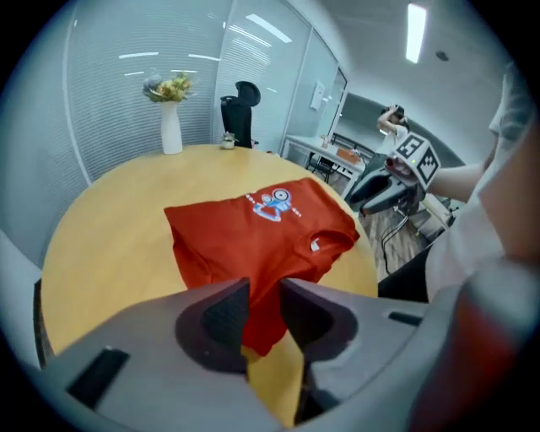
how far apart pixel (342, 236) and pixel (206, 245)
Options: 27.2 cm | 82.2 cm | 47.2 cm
27.2 cm

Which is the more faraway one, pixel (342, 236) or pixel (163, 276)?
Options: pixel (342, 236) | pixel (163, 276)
pixel (342, 236)

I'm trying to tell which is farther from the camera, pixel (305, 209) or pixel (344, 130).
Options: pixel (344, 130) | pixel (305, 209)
pixel (344, 130)

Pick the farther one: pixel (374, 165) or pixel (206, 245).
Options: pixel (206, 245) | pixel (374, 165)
pixel (374, 165)

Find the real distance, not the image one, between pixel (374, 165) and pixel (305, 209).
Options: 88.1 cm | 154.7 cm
154.7 cm

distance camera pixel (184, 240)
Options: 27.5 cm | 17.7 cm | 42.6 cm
17.7 cm

